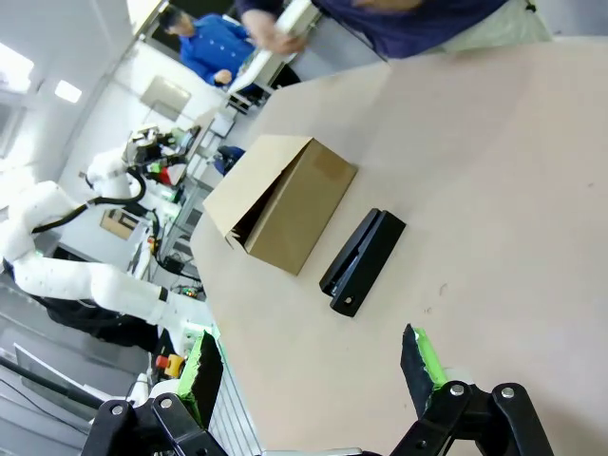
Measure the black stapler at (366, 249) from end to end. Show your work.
Actual span ≈ 11.9 cm
Opposite edges: (331, 307), (389, 212)
Apparent span = √((389 − 331)² + (307 − 212)²) = 111 px
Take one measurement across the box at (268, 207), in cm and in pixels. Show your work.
Actual span ≈ 17.8 cm
Opposite edges: (245, 248), (309, 137)
Apparent span = √((309 − 245)² + (248 − 137)²) = 128 px
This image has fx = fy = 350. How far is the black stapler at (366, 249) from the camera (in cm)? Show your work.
Depth = focal length × actual span / apparent span = 350 × 11.9 / 111 = 37.5 cm
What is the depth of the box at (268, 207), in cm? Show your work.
Depth = focal length × actual span / apparent span = 350 × 17.8 / 128 = 48.7 cm
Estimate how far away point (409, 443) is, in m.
0.075
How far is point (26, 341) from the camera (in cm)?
307.9
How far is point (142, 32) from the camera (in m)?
4.750
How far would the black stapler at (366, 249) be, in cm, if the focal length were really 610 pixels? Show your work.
Depth = focal length × actual span / apparent span = 610 × 11.9 / 111 = 65.4 cm
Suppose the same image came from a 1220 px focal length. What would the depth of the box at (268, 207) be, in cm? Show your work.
Depth = focal length × actual span / apparent span = 1220 × 17.8 / 128 = 169.7 cm
